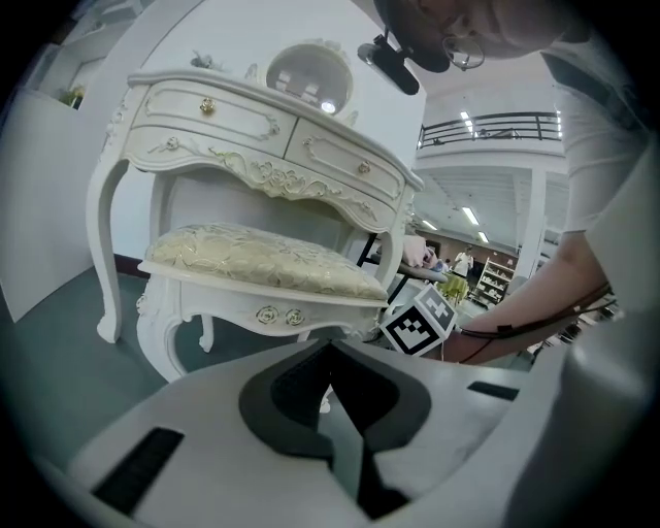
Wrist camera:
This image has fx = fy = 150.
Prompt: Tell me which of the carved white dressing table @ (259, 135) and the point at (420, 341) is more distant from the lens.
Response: Looks like the carved white dressing table @ (259, 135).

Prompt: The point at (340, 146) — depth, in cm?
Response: Roughly 33.4 cm.

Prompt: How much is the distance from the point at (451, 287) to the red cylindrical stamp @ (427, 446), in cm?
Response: This image doesn't seem to have a red cylindrical stamp in it.

